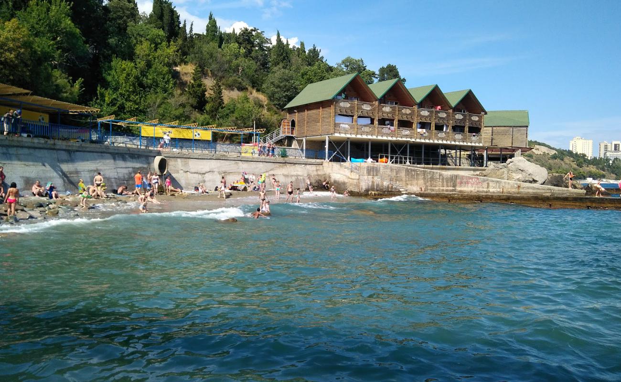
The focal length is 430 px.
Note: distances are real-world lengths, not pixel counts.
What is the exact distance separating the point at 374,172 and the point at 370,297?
86.3 feet

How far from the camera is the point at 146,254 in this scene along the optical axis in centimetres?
1247

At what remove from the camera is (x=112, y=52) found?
46.8 meters

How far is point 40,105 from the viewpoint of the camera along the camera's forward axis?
2378cm

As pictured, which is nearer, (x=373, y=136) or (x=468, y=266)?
(x=468, y=266)

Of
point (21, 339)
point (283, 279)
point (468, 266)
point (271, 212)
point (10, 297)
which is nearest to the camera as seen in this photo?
point (21, 339)

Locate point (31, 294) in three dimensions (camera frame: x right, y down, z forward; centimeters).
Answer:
(-562, 209, 862)

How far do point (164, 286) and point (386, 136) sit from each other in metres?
34.1

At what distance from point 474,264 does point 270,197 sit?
61.3 feet

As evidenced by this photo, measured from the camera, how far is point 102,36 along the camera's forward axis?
46875 mm

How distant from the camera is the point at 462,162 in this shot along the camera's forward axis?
54.0m

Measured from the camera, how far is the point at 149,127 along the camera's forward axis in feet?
96.8

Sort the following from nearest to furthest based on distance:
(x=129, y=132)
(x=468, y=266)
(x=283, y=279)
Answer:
(x=283, y=279)
(x=468, y=266)
(x=129, y=132)

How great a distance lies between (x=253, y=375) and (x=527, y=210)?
28.3 meters

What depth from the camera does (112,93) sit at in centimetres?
4084

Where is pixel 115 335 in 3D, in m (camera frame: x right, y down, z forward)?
(-3.11, 2.32, 6.83)

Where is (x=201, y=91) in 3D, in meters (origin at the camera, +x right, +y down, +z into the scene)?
(-13.00, -11.81, 50.91)

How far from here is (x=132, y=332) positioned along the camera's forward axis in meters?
6.98

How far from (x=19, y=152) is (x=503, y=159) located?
54725 mm

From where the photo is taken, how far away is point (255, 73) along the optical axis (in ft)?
227

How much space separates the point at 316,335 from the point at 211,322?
1907mm

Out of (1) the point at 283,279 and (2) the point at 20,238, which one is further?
(2) the point at 20,238
